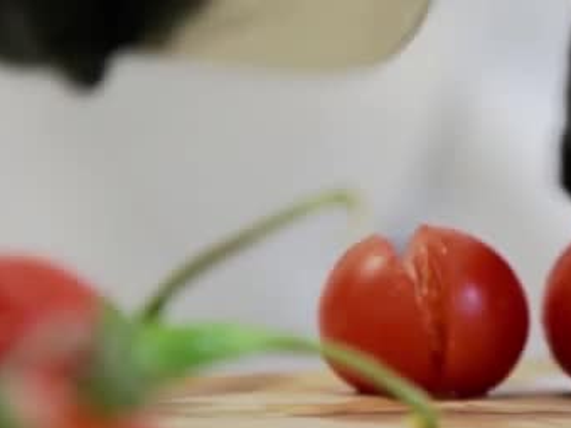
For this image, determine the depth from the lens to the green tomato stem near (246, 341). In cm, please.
21.2
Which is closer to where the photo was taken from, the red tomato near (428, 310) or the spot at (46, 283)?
spot at (46, 283)
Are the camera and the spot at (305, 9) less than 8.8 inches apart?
no
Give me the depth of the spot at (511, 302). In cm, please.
36.2
